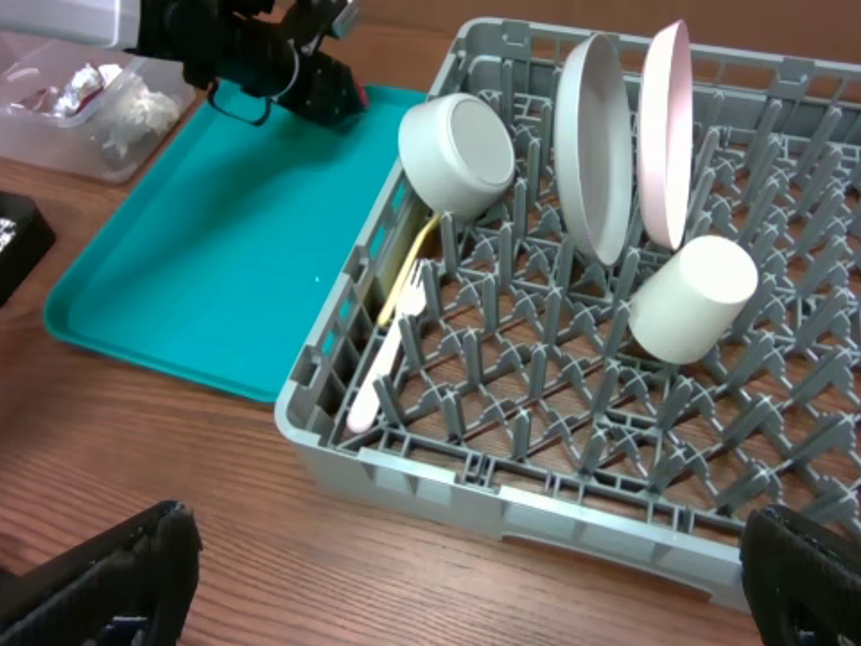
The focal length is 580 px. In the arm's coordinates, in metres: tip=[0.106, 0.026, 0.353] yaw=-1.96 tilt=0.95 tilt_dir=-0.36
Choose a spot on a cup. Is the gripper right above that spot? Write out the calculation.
Cup: pixel (686, 304)
Going straight down, the gripper lands at: (487, 626)
Offset right in the picture ≈ 0.143 m
Offset up in the picture ≈ 0.199 m
Picture right, in the arm's axes = (cos(yaw), sin(yaw)) = (cos(-1.96), sin(-1.96)) = (-0.379, -0.925)
Picture up, in the arm's axes = (-sin(yaw), cos(yaw)) = (0.925, -0.379)
Move = offset right × picture right + offset up × picture up = 0.143 × (-0.379, -0.925) + 0.199 × (0.925, -0.379) = (0.130, -0.208) m
Target = tip + move = (0.106, 0.026) + (0.130, -0.208) = (0.236, -0.182) m
Distance to move = √(0.130² + (-0.208)²) = 0.245 m
Lined up (within 0.02 m)? 0.245 ≥ 0.02, so no
